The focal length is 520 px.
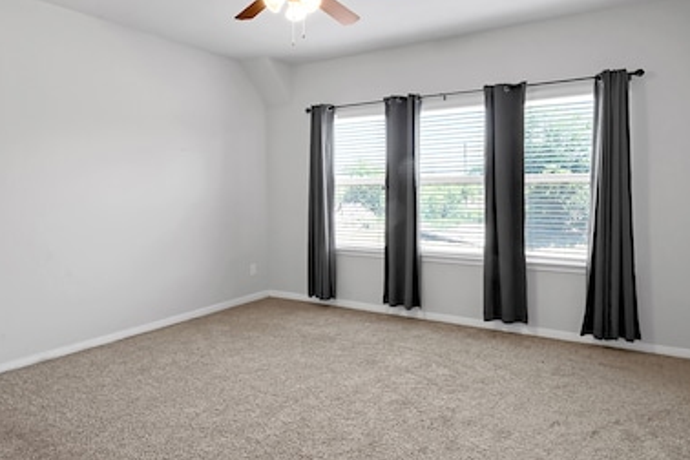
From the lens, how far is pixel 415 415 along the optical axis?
9.32 feet

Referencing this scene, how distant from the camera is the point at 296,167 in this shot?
18.0 feet

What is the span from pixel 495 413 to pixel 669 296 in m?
1.80

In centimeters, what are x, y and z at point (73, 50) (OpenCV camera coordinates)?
(-203, -136, 383)

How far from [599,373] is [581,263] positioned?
3.06 ft

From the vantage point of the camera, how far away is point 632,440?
2503 millimetres

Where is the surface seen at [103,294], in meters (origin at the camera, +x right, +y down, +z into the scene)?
(-1.91, 0.50, 4.17)

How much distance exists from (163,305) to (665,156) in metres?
4.21

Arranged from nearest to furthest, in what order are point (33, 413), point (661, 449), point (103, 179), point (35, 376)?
1. point (661, 449)
2. point (33, 413)
3. point (35, 376)
4. point (103, 179)

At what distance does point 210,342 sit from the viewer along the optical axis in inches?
164

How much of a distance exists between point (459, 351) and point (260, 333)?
64.5 inches

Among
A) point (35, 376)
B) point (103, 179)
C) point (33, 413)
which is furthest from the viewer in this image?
point (103, 179)

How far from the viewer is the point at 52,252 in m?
3.81

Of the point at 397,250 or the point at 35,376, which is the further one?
the point at 397,250

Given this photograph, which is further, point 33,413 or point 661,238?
point 661,238

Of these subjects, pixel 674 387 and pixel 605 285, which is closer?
pixel 674 387

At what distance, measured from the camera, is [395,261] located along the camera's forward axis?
15.9ft

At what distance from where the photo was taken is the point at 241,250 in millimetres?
5448

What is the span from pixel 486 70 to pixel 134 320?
3641 mm

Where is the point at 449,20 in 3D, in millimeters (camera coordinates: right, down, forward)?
(837, -1667, 3980)

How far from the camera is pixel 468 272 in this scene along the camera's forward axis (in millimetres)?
4537

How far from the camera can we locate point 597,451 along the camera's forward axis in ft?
7.91

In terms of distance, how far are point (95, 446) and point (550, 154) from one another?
360cm
